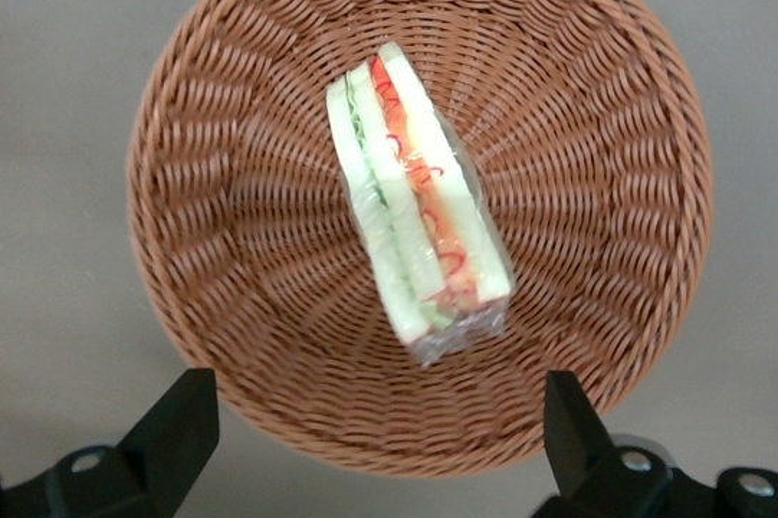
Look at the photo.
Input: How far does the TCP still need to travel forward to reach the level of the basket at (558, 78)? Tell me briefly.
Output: The basket at (558, 78): 6.3 in.
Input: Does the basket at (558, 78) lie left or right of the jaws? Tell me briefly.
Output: I'd say right.
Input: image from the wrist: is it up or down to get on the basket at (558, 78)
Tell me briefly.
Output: Looks like up.
